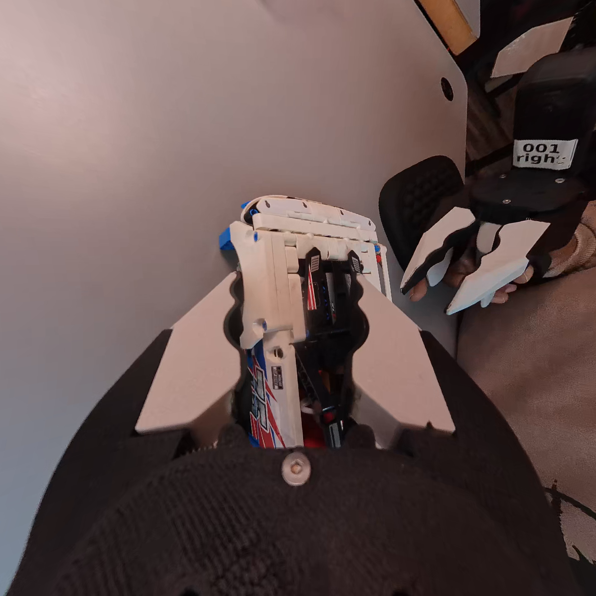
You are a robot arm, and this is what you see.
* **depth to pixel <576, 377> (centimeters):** 23.6
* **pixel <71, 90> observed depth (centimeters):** 13.3
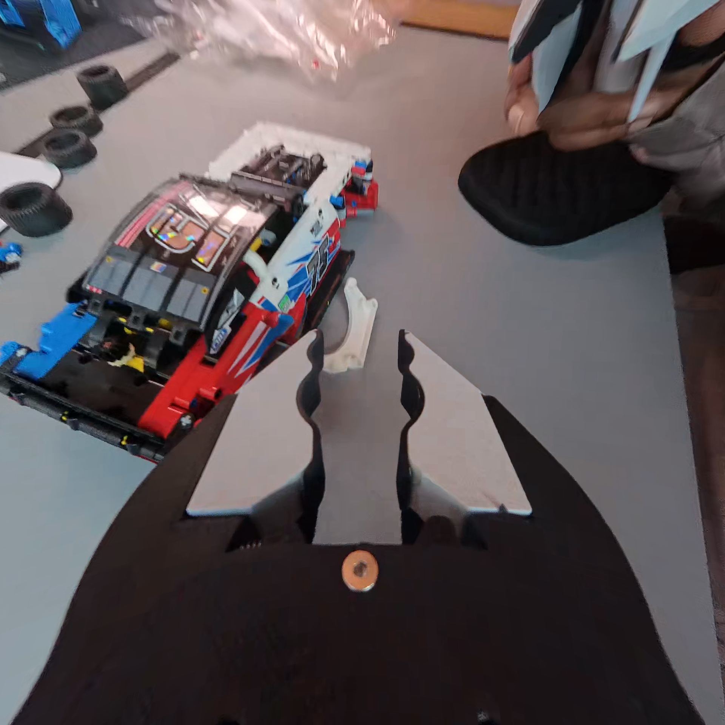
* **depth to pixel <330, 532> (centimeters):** 15.9
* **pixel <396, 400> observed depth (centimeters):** 19.3
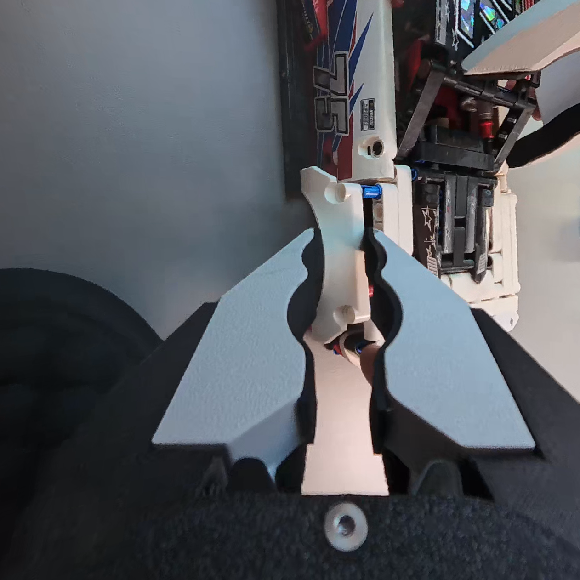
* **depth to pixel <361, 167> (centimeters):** 14.3
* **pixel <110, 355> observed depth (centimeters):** 13.3
